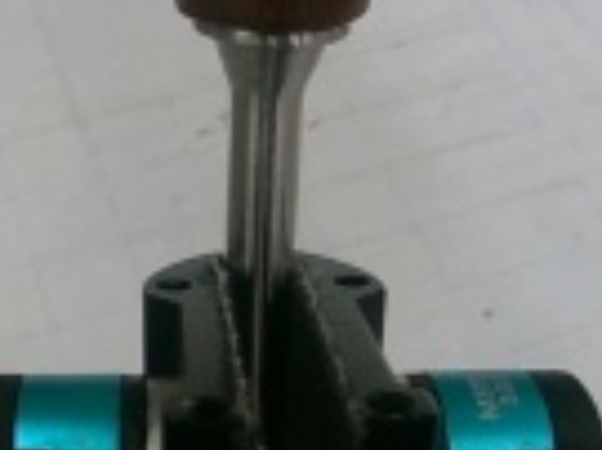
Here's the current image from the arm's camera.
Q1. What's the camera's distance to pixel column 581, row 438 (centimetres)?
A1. 8.4 cm.

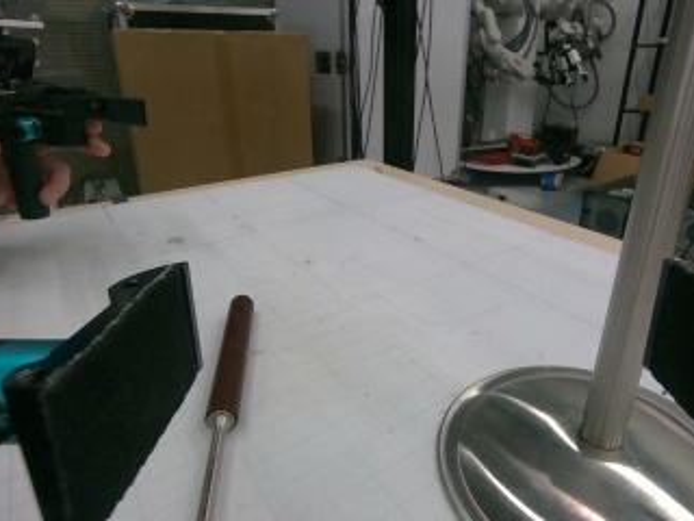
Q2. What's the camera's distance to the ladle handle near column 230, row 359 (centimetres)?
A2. 28.2 cm.

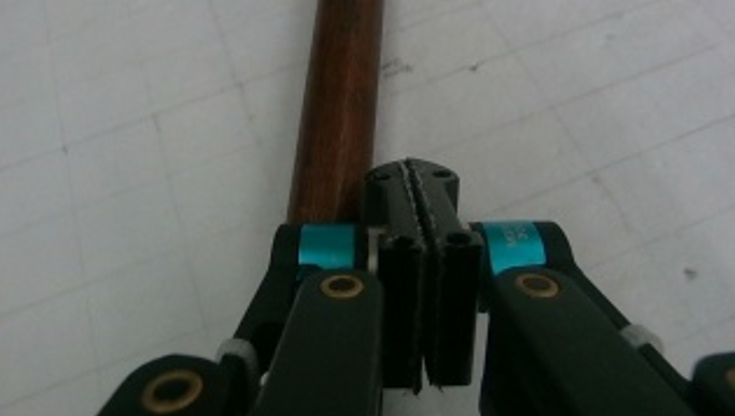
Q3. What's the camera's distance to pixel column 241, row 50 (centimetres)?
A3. 13.9 cm.

